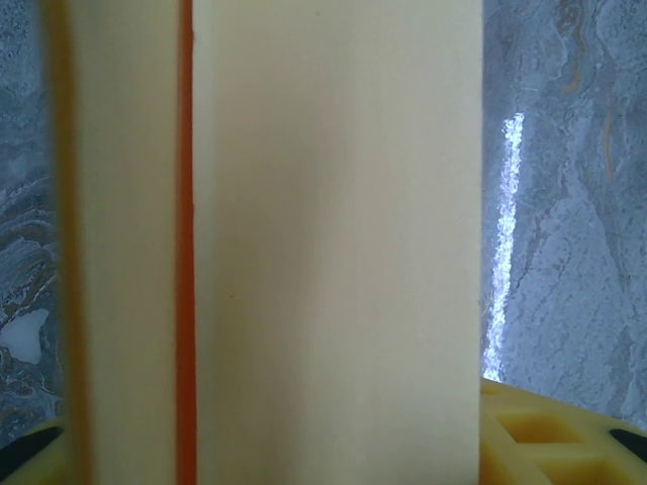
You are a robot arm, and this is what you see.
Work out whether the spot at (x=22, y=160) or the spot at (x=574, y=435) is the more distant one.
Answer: The spot at (x=22, y=160)
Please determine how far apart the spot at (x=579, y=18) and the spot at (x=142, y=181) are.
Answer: 197mm
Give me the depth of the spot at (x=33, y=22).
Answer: 165mm
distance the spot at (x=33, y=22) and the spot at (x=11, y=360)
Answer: 139mm
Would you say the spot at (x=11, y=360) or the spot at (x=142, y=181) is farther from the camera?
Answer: The spot at (x=11, y=360)
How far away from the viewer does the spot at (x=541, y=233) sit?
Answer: 162mm
